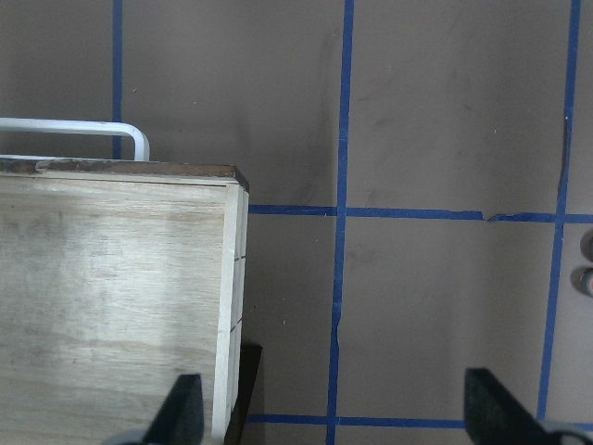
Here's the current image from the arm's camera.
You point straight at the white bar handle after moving 0.237 m to the left and 0.116 m up.
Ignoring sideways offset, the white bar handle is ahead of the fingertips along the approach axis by 0.182 m.
